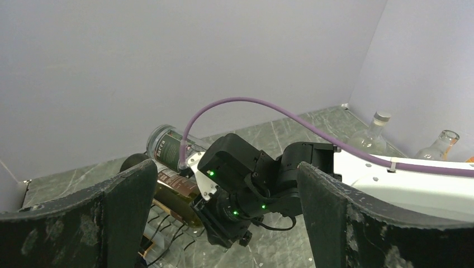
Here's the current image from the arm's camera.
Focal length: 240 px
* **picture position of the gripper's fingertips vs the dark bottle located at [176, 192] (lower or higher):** higher
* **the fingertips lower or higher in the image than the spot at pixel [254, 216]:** higher
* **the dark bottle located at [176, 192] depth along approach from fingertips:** 12.3 cm
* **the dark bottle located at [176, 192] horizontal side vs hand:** left
